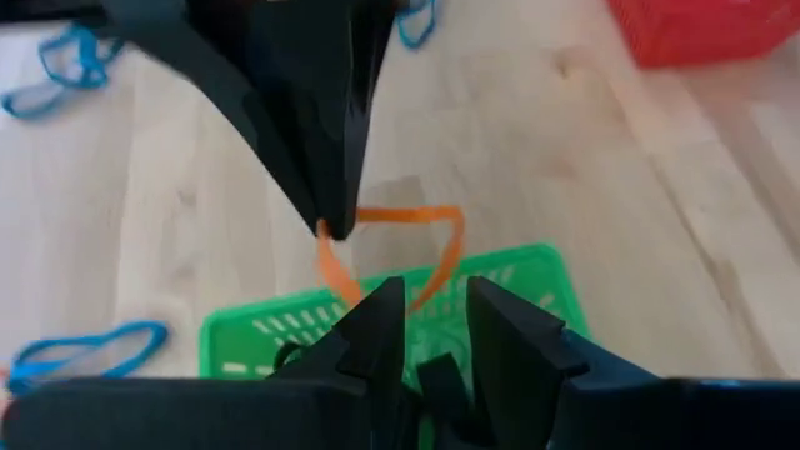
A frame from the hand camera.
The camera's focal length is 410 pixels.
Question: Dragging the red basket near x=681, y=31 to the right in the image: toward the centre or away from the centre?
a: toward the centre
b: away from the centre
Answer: b

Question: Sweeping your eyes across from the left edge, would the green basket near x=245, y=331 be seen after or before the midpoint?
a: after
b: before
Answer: b

